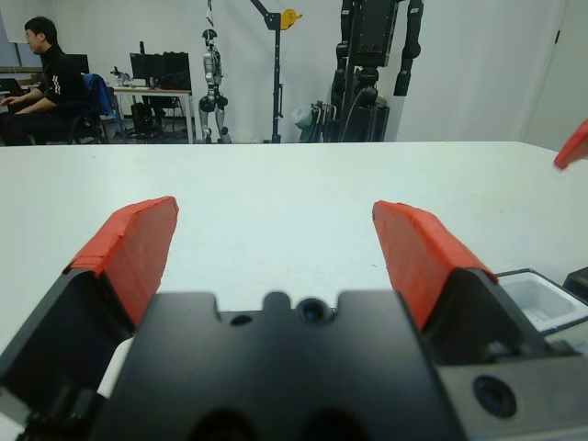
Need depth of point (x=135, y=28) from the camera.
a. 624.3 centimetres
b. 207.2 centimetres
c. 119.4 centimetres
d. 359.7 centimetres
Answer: d. 359.7 centimetres
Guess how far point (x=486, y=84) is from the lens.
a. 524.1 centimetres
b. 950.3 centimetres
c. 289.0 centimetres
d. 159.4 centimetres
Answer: c. 289.0 centimetres
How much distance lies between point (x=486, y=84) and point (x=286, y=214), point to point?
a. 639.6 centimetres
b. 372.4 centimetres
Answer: b. 372.4 centimetres
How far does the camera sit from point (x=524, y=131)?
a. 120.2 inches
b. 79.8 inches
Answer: a. 120.2 inches
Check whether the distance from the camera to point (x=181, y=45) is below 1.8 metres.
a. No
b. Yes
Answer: a. No
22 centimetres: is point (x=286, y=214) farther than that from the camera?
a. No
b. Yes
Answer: b. Yes
